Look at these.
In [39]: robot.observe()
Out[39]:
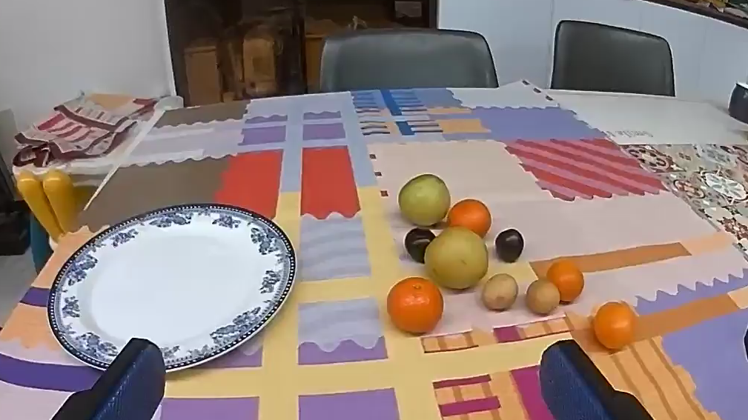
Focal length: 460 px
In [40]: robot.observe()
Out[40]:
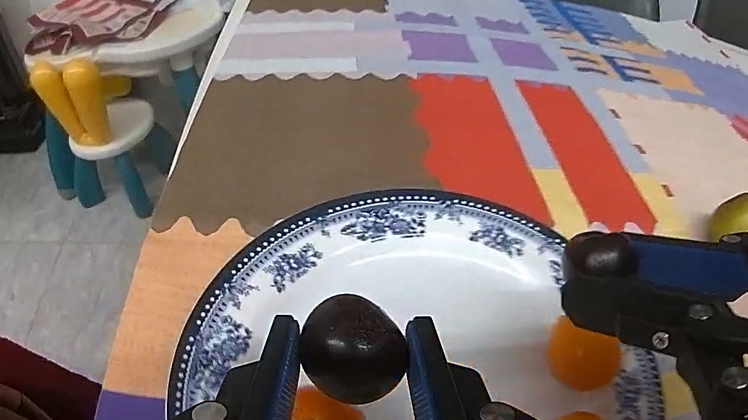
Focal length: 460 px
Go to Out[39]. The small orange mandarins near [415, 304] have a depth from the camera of 307 mm.
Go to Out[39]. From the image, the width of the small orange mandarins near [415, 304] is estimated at 40 mm.
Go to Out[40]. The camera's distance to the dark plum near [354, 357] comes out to 108 mm.
